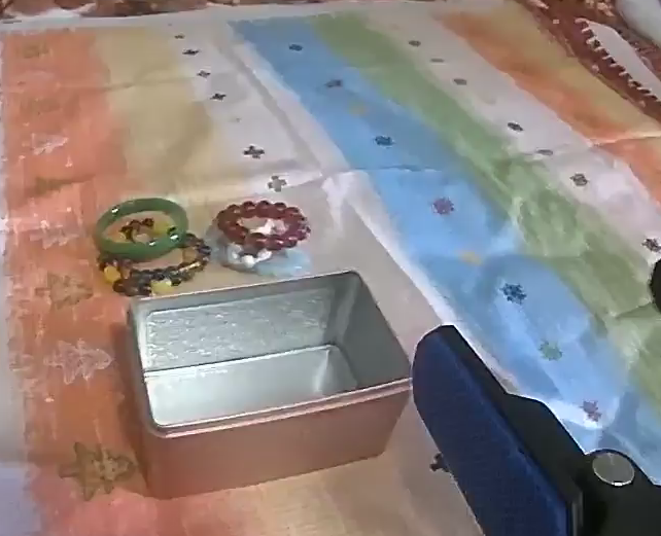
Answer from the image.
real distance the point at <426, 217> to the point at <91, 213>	28.5 cm
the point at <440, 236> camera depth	53.6 cm
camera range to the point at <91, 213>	48.4 cm
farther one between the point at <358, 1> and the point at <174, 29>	the point at <358, 1>
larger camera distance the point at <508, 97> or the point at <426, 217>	the point at <508, 97>
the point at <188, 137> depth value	58.6 cm
